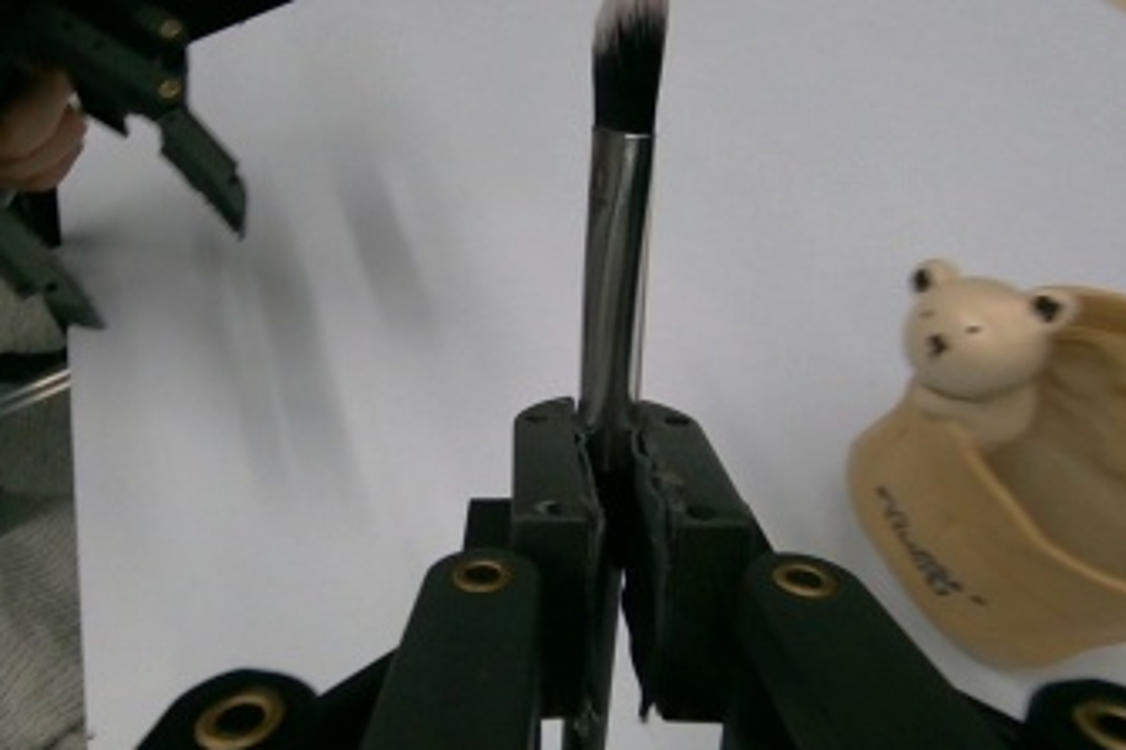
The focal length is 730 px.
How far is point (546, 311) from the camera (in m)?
0.303
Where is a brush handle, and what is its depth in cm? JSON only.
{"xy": [620, 210], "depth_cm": 8.2}
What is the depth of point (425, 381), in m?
0.298
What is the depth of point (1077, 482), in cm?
20.9
